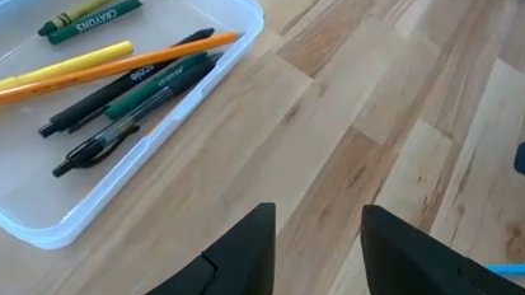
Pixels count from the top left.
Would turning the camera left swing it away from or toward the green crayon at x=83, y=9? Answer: toward
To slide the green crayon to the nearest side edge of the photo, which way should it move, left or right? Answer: left
